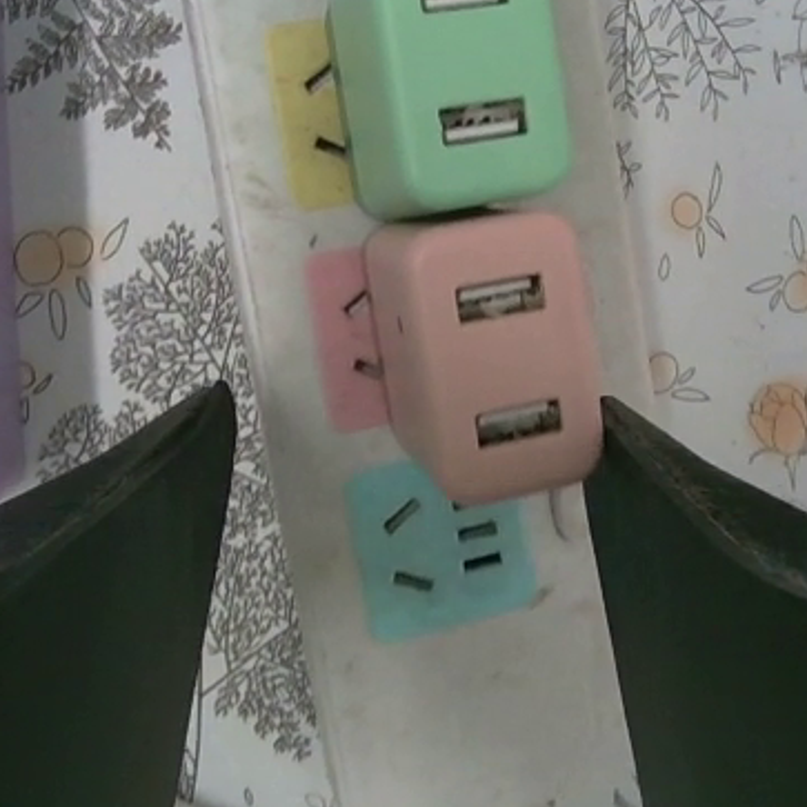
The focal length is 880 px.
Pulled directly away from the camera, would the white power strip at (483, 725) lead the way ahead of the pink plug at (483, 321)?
yes

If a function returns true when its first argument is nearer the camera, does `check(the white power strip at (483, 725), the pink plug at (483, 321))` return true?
no

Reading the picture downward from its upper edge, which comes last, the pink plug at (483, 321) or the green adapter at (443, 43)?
the pink plug

